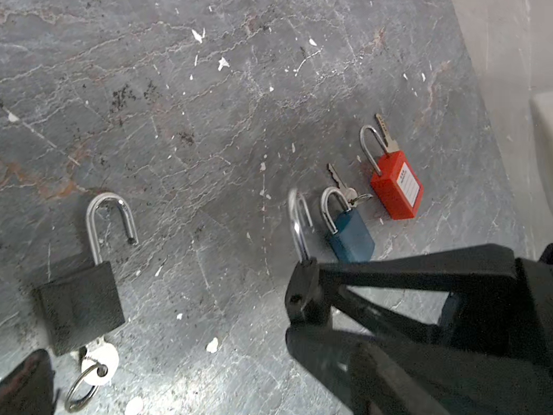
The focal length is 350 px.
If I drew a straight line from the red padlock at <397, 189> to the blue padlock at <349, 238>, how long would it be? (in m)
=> 0.077 m.
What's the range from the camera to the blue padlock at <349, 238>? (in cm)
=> 28.9 cm.
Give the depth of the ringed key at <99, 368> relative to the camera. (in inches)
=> 6.0 in.
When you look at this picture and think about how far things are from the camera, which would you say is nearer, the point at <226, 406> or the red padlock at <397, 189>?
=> The point at <226, 406>.
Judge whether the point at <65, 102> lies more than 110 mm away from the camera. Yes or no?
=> Yes.
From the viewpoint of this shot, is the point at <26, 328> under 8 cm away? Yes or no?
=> No.
